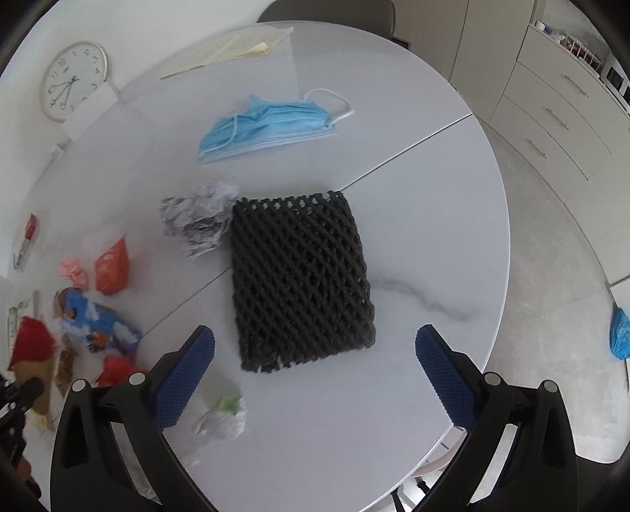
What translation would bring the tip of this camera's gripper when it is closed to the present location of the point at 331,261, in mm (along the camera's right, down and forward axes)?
(11, -35, 42)

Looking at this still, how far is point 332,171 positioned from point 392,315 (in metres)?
0.14

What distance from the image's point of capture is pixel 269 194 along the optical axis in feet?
0.71

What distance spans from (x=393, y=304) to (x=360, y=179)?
11.7 centimetres

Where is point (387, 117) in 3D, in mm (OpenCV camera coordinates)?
(88, -171, 247)

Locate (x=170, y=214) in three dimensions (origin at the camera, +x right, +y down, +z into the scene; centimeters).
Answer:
(-11.2, -3.6, 16.3)

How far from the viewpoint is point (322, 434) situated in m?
0.14

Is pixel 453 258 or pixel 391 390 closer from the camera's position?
pixel 391 390

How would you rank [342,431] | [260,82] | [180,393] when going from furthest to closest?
[260,82], [342,431], [180,393]

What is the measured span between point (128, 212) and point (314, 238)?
0.24m

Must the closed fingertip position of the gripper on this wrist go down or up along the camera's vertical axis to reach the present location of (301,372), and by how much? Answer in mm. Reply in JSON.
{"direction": "down", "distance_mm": 45}

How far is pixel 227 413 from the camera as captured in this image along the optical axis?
12.9cm

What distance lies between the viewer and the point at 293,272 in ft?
0.55

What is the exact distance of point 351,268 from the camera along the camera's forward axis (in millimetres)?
167

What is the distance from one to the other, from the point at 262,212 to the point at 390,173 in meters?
0.13

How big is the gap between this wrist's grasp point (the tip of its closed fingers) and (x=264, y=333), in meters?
0.05

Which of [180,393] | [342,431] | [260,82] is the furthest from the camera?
[260,82]

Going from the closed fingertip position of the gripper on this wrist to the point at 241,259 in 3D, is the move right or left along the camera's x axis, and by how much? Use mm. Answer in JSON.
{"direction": "left", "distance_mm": 55}

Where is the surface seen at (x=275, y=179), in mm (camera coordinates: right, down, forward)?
(-37, -78, 223)

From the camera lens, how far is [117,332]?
15.8 cm

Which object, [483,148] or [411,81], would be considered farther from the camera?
[411,81]

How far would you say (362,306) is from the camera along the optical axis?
16.1 centimetres

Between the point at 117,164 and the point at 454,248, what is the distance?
47.6 cm

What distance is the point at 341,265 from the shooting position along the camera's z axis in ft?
0.55

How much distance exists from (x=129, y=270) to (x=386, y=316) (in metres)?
0.26

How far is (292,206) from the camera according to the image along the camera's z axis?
188 mm

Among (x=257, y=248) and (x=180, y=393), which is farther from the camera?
(x=257, y=248)
